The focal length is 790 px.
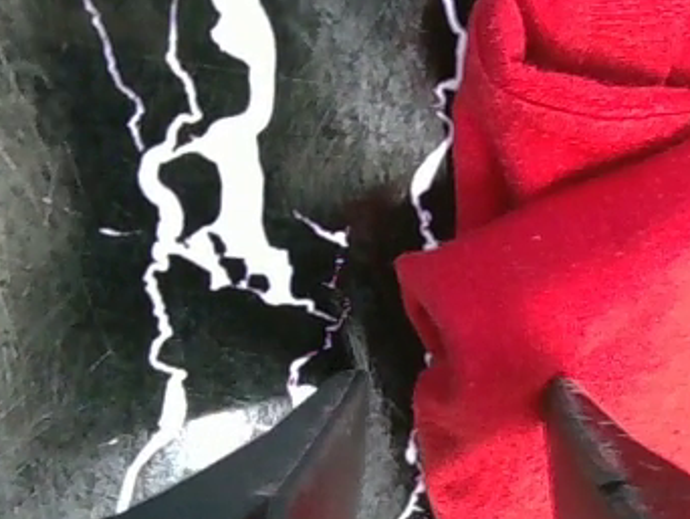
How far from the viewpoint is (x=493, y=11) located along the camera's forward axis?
125 mm

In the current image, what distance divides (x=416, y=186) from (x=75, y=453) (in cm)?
7.7

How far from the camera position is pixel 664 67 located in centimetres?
13.7

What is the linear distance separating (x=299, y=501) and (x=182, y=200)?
2.50 inches

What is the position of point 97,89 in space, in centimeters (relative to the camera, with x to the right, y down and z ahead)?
(-3.6, -2.5, 12.6)

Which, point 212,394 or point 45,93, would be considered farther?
point 212,394

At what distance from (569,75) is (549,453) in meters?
0.07

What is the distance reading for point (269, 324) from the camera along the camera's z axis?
14.7 centimetres

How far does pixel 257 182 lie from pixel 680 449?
99 millimetres

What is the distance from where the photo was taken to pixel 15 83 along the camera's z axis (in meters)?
0.12

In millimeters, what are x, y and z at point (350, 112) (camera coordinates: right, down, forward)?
(1, -25, 138)

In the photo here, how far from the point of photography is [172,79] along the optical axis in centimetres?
12.8

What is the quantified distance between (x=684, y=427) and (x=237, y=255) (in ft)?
0.31

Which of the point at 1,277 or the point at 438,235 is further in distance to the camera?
the point at 438,235

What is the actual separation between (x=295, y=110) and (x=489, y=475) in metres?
0.07

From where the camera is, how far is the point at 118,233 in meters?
0.13

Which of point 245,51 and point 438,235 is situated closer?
point 245,51

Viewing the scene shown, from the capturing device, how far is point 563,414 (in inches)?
4.69

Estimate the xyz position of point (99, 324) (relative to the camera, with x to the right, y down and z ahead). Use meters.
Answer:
(-0.040, 0.011, 0.138)

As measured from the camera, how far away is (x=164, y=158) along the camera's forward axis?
13.2 cm

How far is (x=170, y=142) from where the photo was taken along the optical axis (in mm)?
131
